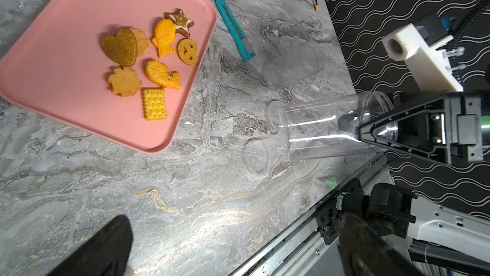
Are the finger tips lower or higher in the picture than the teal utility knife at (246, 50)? In the picture, the finger tips appear lower than the teal utility knife at (246, 50).
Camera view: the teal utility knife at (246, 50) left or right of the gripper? Easy: right.
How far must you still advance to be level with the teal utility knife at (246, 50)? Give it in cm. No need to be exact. The teal utility knife at (246, 50): 41 cm.
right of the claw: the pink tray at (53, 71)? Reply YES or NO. NO.
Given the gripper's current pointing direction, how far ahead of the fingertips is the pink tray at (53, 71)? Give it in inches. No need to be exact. 8 in in the pointing direction.
